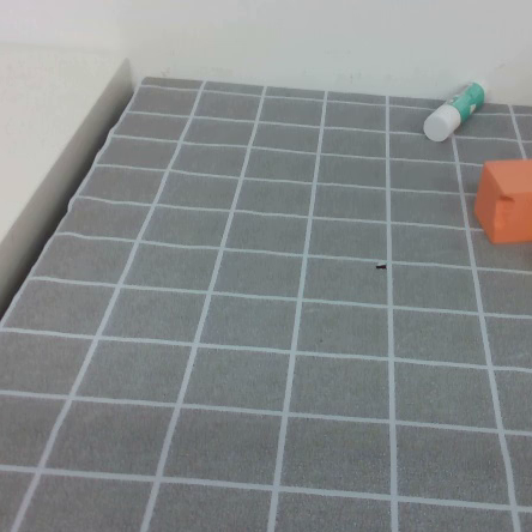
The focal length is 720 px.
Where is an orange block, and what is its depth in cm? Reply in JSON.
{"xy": [519, 192], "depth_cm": 42.2}
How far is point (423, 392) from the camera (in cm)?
35.0
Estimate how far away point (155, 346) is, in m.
0.367
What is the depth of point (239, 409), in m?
0.338
